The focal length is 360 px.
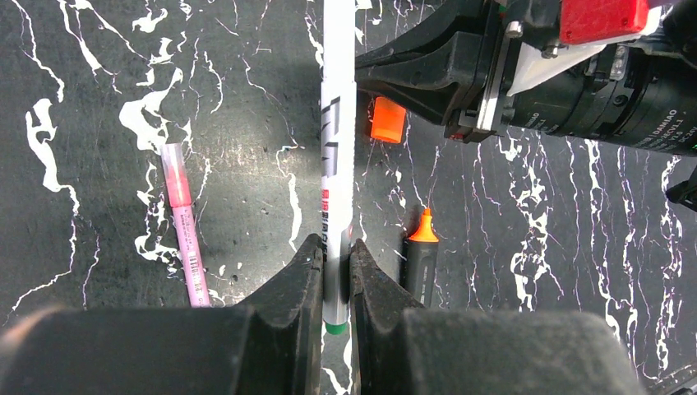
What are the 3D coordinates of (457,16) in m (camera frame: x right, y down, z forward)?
(0.055, -0.088, 0.170)

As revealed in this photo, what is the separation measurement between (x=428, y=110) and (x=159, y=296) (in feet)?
0.683

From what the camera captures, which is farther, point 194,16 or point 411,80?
point 194,16

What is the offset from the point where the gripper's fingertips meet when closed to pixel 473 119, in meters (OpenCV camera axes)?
(0.074, -0.062, 0.045)

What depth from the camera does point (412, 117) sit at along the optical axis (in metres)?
0.300

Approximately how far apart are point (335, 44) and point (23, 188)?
20.5cm

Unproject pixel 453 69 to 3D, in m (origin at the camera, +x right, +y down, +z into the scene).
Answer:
(0.051, -0.060, 0.162)

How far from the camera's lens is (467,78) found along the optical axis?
163 millimetres

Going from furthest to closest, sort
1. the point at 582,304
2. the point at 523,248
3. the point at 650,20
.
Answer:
1. the point at 582,304
2. the point at 523,248
3. the point at 650,20

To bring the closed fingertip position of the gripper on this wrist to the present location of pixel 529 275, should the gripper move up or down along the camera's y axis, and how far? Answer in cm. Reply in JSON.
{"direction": "down", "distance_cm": 5.8}

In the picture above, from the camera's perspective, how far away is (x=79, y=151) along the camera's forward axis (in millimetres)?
206

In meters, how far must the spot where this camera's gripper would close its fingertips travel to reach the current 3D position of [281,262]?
0.118

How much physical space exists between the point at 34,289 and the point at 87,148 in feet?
0.278

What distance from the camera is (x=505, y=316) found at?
3.3 centimetres

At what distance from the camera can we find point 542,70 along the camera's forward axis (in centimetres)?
14.9

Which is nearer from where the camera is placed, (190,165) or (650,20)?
(650,20)

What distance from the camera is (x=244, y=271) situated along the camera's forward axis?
0.806ft

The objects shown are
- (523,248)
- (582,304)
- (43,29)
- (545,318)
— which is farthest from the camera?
(582,304)

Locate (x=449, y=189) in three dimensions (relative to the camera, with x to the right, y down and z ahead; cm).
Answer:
(9.6, -1.0, 31.8)

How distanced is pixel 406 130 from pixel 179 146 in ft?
0.575

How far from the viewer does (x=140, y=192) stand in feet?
0.718

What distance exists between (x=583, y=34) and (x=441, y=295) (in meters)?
0.243

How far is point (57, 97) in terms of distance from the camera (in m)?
0.201

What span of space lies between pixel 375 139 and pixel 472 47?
13.1 cm

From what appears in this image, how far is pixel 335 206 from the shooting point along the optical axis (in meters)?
0.114

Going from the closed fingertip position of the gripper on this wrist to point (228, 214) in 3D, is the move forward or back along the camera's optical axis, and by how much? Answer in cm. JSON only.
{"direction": "forward", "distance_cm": 9.2}

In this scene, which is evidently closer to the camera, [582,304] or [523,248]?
[523,248]
